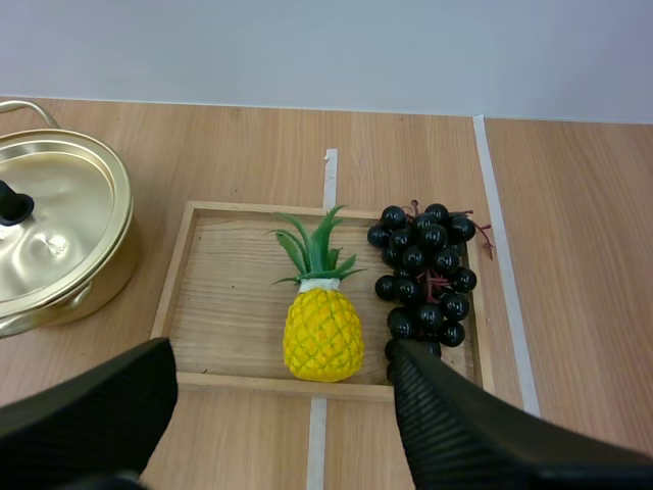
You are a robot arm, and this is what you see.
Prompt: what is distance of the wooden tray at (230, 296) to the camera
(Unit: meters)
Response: 0.336 m.

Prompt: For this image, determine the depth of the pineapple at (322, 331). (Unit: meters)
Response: 0.264 m.

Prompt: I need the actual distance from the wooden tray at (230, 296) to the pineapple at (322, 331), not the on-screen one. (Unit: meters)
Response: 0.108 m.

